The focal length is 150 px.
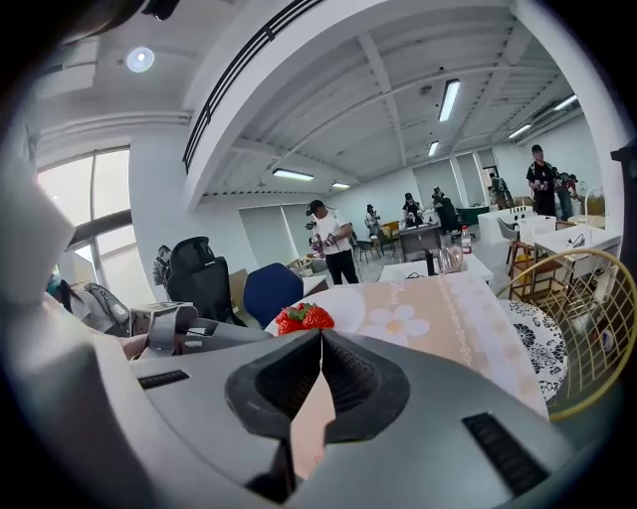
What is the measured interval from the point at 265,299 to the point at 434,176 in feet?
18.475

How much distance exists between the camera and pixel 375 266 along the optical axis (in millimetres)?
3529

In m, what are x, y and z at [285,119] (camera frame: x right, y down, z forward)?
(-0.488, -1.883, 1.642)

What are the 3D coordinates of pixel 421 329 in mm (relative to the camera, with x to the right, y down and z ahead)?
(240, 176, 297)

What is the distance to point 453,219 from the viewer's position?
293.9 cm

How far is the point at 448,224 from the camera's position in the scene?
3.034m

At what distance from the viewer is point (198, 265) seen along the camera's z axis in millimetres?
673

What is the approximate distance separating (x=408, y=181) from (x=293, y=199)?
3.803 m

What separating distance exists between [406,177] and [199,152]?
17.520ft

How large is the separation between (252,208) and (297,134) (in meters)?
2.374

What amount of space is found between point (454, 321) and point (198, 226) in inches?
153.09

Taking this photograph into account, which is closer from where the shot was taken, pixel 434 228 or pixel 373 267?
pixel 434 228

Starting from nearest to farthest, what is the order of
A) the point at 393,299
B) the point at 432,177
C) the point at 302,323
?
the point at 302,323, the point at 393,299, the point at 432,177

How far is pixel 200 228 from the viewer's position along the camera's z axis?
107.48 inches

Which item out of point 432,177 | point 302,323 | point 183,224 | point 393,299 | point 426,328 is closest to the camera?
point 302,323

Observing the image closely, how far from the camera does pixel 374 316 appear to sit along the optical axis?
414mm

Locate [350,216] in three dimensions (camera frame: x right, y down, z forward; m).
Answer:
(1.029, -1.322, 4.939)

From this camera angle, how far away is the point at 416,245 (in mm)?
2806

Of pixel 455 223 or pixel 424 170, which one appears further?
pixel 424 170

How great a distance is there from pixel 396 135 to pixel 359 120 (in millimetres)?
1212

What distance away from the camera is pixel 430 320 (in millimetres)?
307

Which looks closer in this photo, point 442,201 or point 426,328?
point 426,328

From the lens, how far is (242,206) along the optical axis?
138.93 inches
